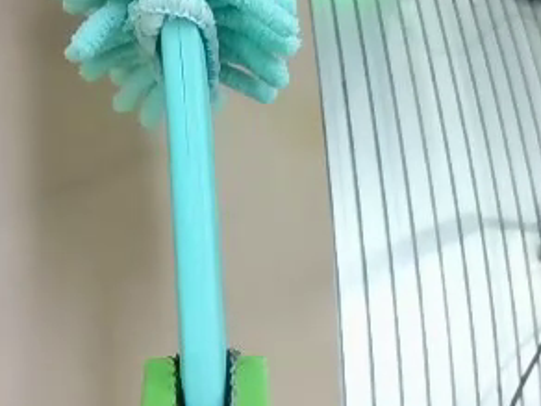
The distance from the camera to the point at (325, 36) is 717 mm.
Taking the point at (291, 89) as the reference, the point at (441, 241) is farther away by 184 mm.
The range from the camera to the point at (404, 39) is 761 mm.
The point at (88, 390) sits 362 mm from the camera.
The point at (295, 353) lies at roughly 417 mm from the camera.
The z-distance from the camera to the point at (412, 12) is 784 mm.
